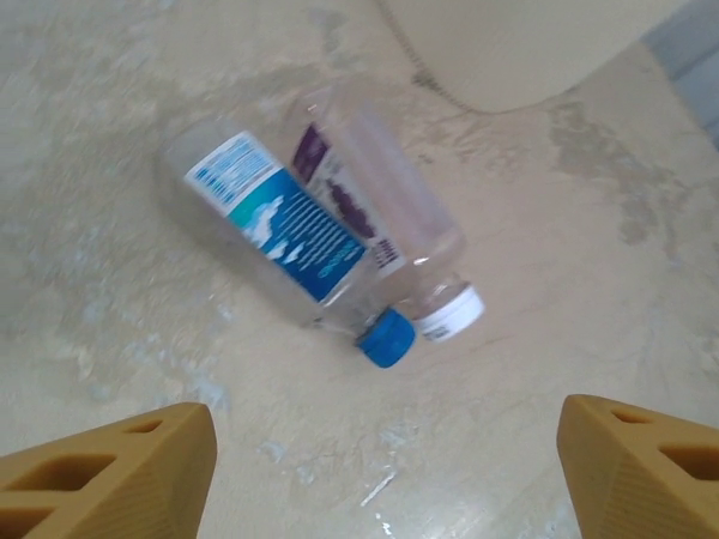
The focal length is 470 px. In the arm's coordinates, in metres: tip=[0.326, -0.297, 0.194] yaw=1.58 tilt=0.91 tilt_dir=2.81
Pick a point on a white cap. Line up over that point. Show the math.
White cap: at (464, 310)
Going straight down, the gripper lands at: (249, 429)
Gap right in the picture ≈ 0.103 m
Gap up in the picture ≈ 0.063 m
Picture right, in the arm's axes = (cos(yaw), sin(yaw)) = (cos(1.58), sin(1.58)) = (-0.009, 1.000)
Picture up, in the arm's axes = (-sin(yaw), cos(yaw)) = (-1.000, -0.009)
Move = gap right × picture right + gap up × picture up = 0.103 × (-0.009, 1.000) + 0.063 × (-1.000, -0.009) = (-0.064, 0.102) m
New position = tip + move = (0.326, -0.297) + (-0.064, 0.102) = (0.262, -0.195) m
Distance to move = √((-0.064)² + 0.102²) = 0.120 m
Lined up before moving (within 0.02 m)? 0.120 ≥ 0.02, so no
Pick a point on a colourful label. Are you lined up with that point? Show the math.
Colourful label: at (241, 180)
Going straight down, the gripper lands at: (249, 429)
Gap right in the picture ≈ -0.025 m
Gap up in the picture ≈ 0.113 m
Picture right, in the arm's axes = (cos(yaw), sin(yaw)) = (cos(1.58), sin(1.58)) = (-0.009, 1.000)
Picture up, in the arm's axes = (-sin(yaw), cos(yaw)) = (-1.000, -0.009)
Move = gap right × picture right + gap up × picture up = -0.025 × (-0.009, 1.000) + 0.113 × (-1.000, -0.009) = (-0.113, -0.026) m
New position = tip + move = (0.326, -0.297) + (-0.113, -0.026) = (0.213, -0.323) m
Distance to move = √((-0.113)² + (-0.026)²) = 0.116 m
Lined up (within 0.02 m)? 0.116 ≥ 0.02, so no
